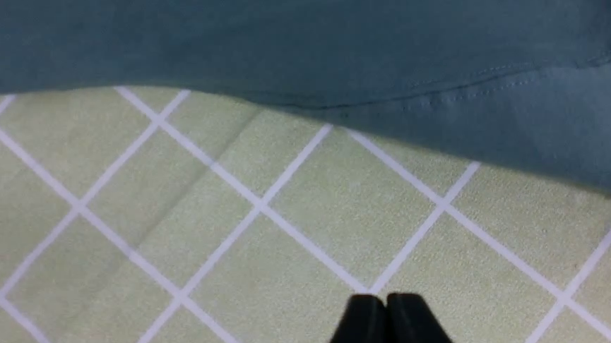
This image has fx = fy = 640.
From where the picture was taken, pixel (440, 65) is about 20.8 centimeters away.
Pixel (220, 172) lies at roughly 22.7 centimeters from the camera.
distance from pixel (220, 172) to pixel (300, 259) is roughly 4.2 centimeters
